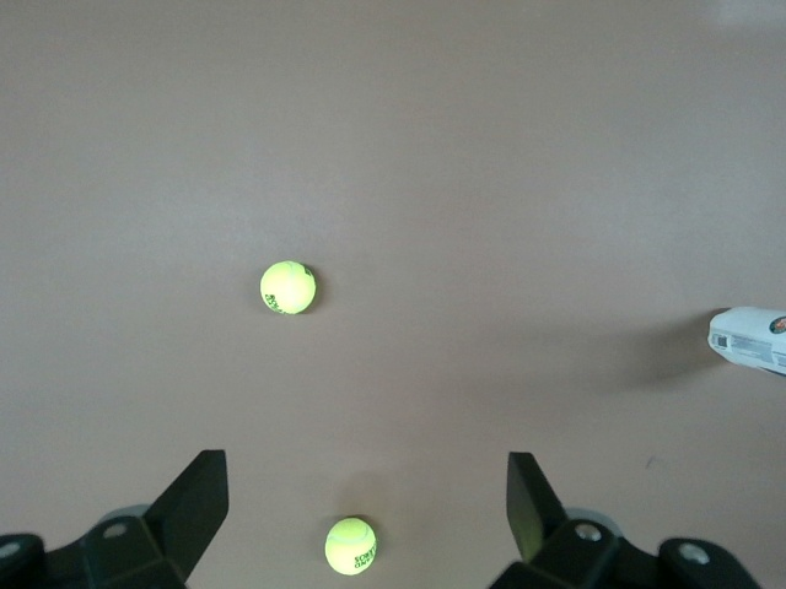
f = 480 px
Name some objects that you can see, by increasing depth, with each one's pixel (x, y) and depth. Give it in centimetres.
- white plastic bottle: [750, 336], 54.9 cm
- yellow tennis ball: [289, 287], 58.8 cm
- yellow tennis ball: [350, 544], 61.0 cm

